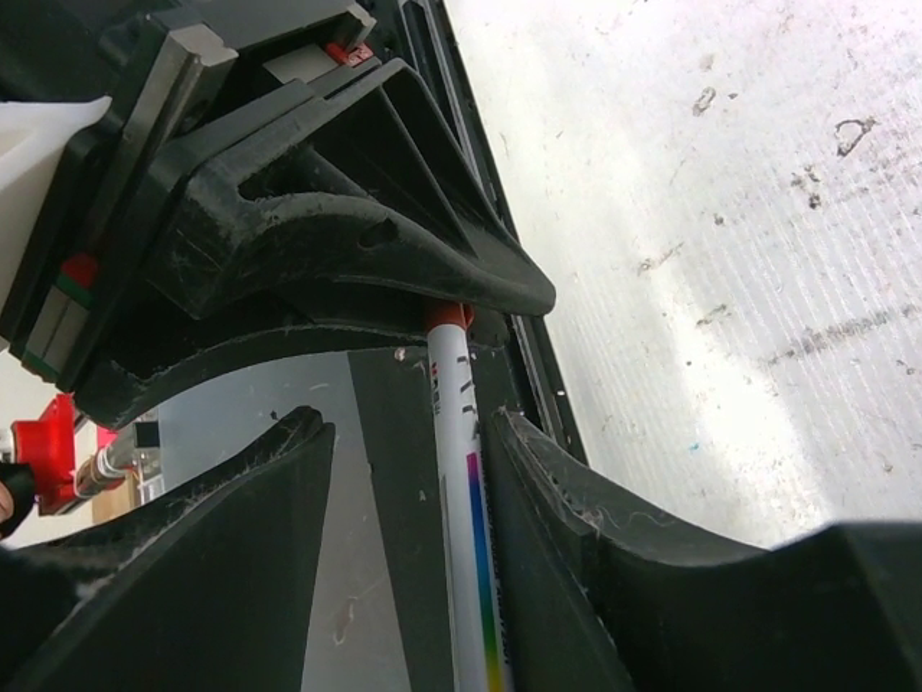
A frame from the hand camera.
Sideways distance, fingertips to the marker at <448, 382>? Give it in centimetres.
right 1.1 cm
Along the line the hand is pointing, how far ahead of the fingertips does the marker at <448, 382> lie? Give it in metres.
0.008 m
